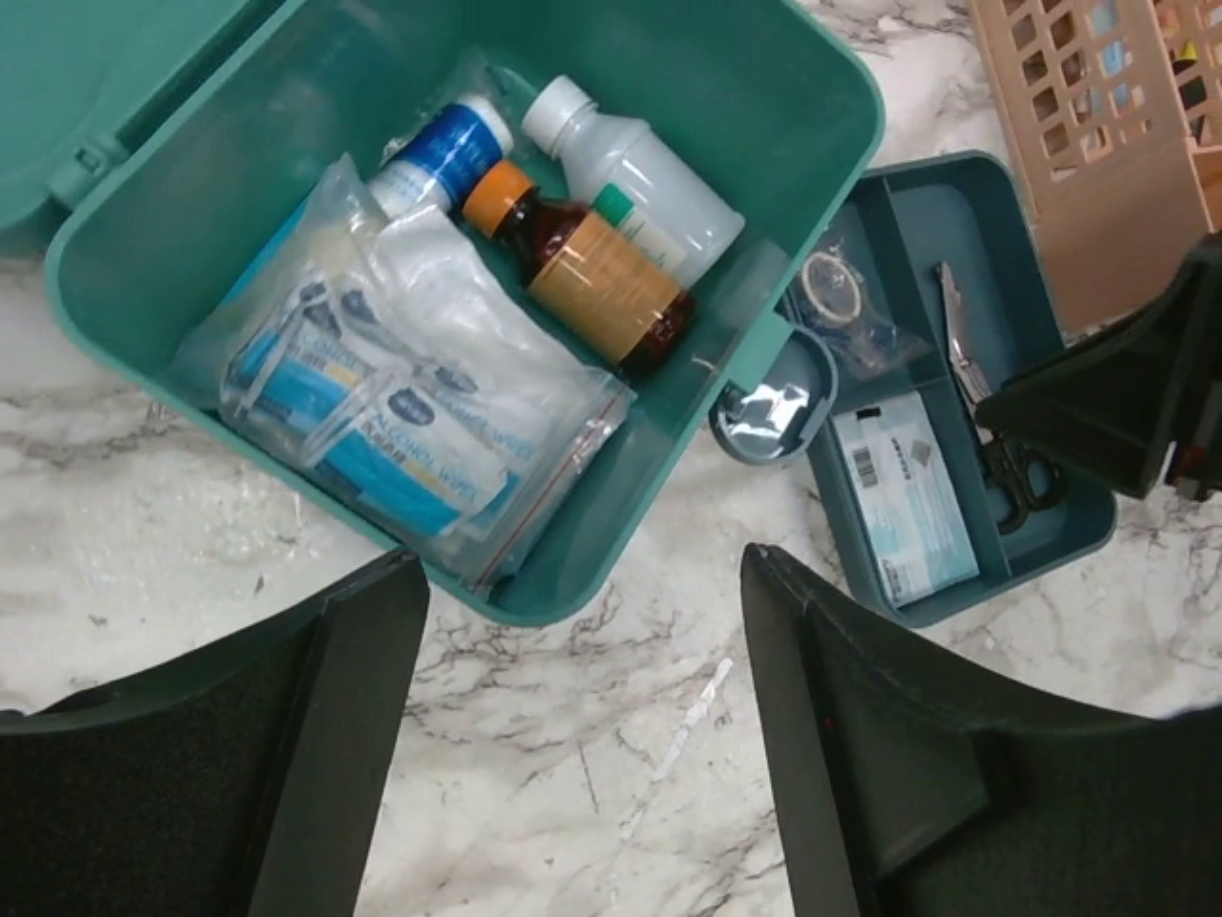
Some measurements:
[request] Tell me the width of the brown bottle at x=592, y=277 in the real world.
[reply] 4.1 cm
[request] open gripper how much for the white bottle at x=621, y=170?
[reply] 3.9 cm
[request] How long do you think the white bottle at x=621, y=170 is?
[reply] 9.9 cm
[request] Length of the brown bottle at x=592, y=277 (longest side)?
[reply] 10.0 cm
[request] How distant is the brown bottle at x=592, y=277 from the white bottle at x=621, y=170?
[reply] 4.8 cm
